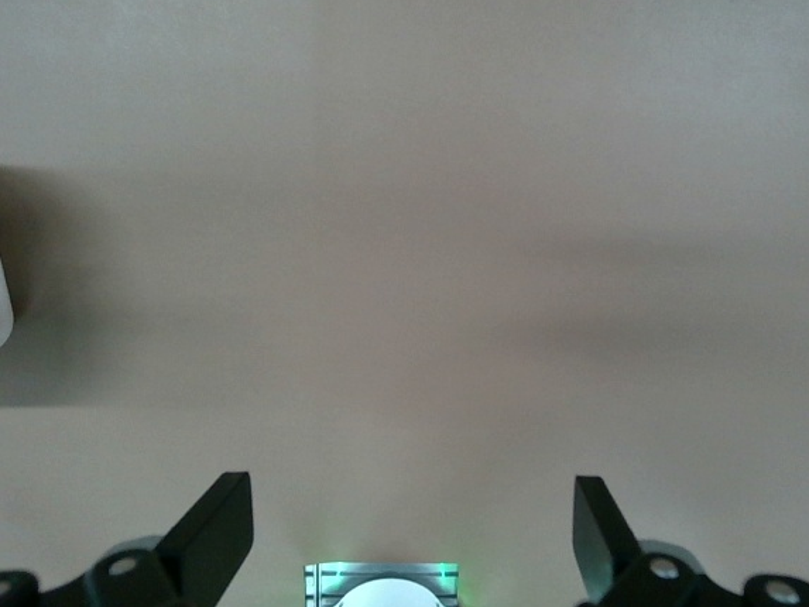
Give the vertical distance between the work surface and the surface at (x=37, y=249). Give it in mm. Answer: 0 millimeters.
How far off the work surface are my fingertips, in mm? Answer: 410 millimeters.
